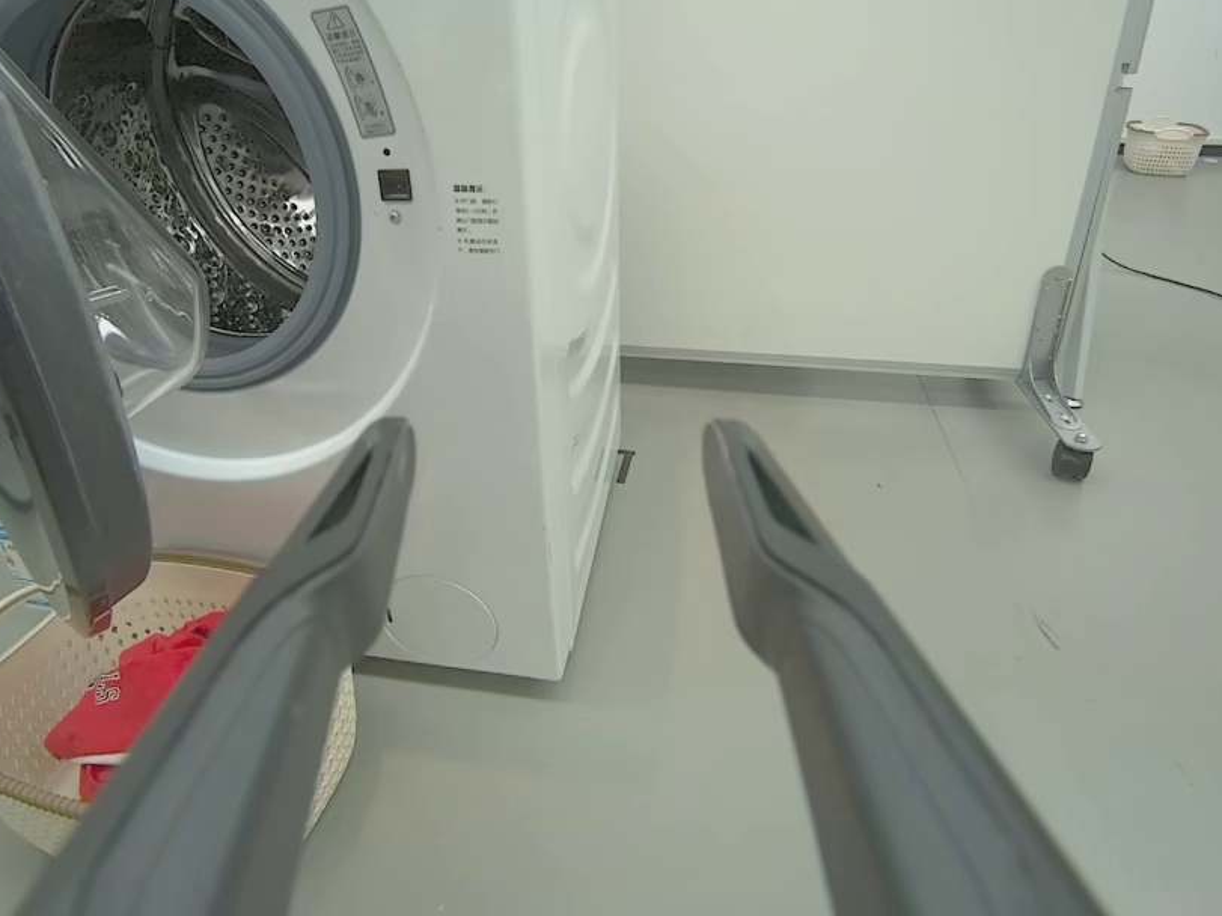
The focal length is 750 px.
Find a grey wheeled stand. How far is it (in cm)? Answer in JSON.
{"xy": [1076, 446], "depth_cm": 90.5}
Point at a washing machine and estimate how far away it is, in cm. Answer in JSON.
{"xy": [58, 44], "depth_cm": 50.6}
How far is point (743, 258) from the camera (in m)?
1.052
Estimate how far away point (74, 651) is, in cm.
63.3
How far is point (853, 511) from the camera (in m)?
0.897
